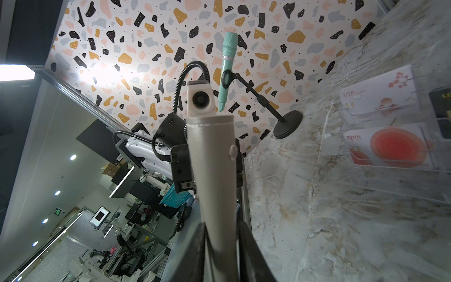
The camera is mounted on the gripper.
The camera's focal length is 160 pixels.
| wrist-cam TCP alignment to the white-pinkish card near (378, 94) | 22cm to the right, 4cm up |
| gripper advance to level with the white-pinkish card near (378, 94) | 17cm |
| the red circle near (395, 146) depth along approach from fingertips | 12cm |
| L/R offset from the gripper to the red circle near (395, 146) | 23cm to the right |
